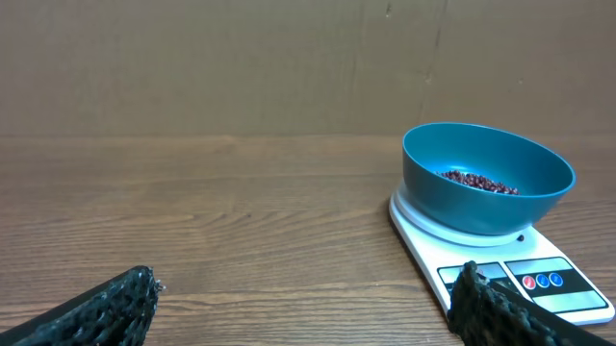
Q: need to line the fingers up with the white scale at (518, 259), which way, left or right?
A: In this image, the white scale at (518, 259) sits on the gripper's right.
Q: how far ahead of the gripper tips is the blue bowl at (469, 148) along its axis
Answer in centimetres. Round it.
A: The forward distance from the fingertips along the gripper's axis to the blue bowl at (469, 148) is 31 cm.
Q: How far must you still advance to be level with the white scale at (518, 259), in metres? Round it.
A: The along-axis distance from the fingertips to the white scale at (518, 259) works out to 0.17 m.
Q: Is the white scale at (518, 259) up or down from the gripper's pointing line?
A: For pointing at the white scale at (518, 259), the required vertical shift in the end effector's frame is down.
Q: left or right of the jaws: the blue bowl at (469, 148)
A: Relative to my fingers, the blue bowl at (469, 148) is on my right.
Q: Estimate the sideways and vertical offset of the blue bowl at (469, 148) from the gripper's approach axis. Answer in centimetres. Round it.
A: To center the blue bowl at (469, 148) on the tool axis, the gripper moves 21 cm right and 8 cm down.
